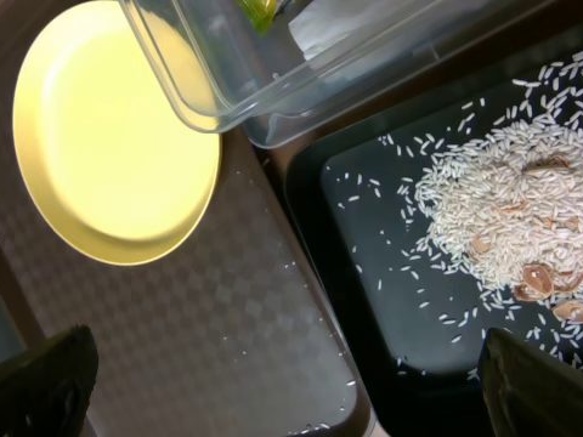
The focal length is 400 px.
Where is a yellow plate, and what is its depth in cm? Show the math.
Position in the image: (120, 168)
Edge pixels: (31, 46), (181, 242)
Size in pixels = √((181 − 31)² + (242 − 46)²) = 247 px
Actual size ≈ 18.7 cm
Depth = focal length × actual size ÷ size in pixels = 400 × 18.7 ÷ 247 = 30.3 cm
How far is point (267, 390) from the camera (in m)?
0.30
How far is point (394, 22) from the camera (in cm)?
19.5
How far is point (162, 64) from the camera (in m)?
0.17
